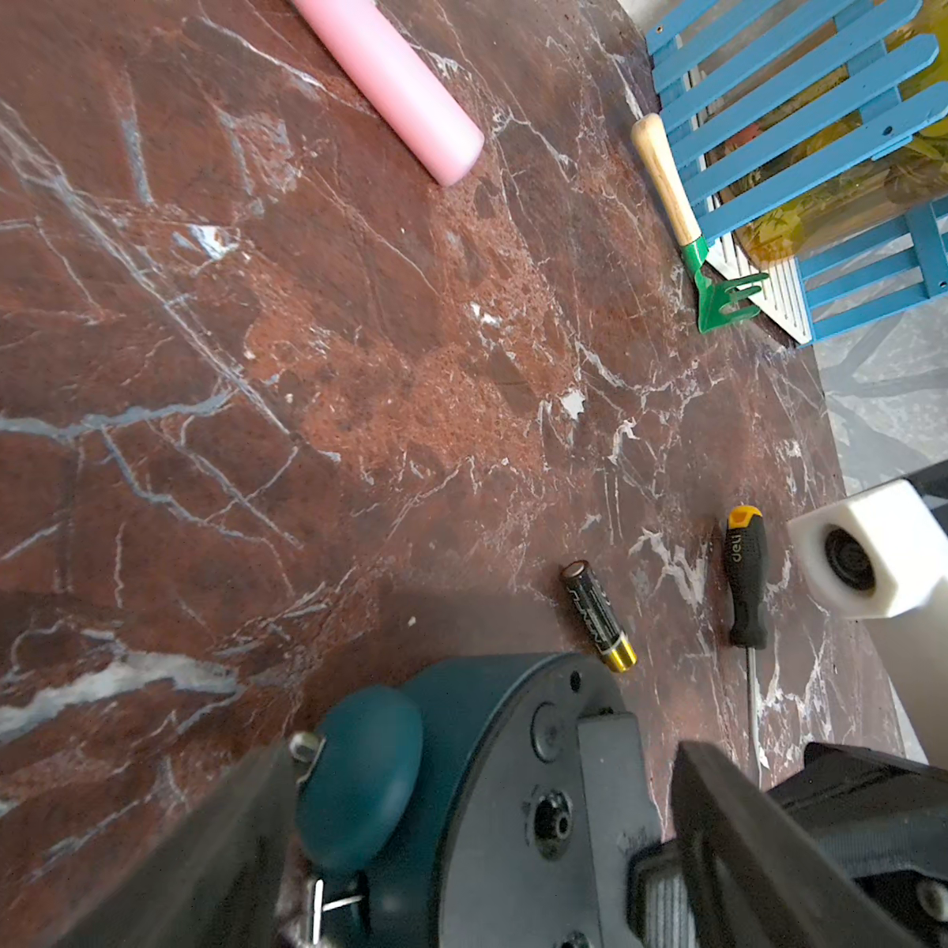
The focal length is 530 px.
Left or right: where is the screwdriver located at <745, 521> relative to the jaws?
Right.
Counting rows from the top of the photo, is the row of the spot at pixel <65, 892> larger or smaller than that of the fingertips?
Larger.
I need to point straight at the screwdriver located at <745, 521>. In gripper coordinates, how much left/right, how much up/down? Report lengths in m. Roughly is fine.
0.17 m right, then 0.10 m down.
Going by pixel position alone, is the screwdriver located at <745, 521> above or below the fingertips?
Above.
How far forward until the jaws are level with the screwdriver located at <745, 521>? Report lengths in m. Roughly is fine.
Around 0.24 m.
